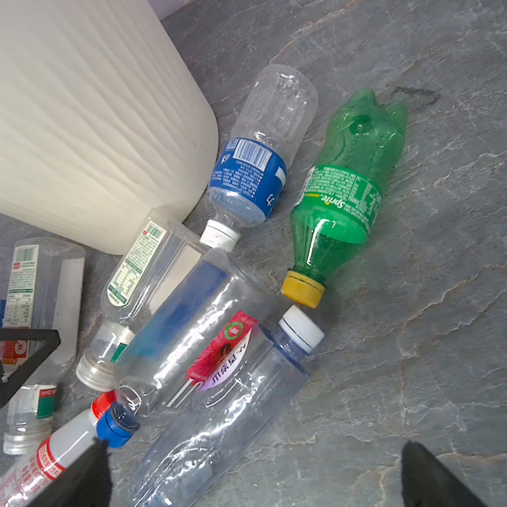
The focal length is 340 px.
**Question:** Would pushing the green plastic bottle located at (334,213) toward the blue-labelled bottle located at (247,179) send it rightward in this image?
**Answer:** no

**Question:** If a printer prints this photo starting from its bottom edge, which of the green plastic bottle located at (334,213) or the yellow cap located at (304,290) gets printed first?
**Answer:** the yellow cap

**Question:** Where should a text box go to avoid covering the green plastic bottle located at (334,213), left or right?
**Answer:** left

